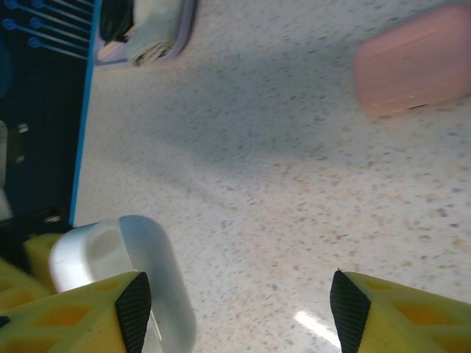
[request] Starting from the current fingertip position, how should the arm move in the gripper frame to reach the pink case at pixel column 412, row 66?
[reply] 3 inches to the right, 2 inches up and 3 inches forward.
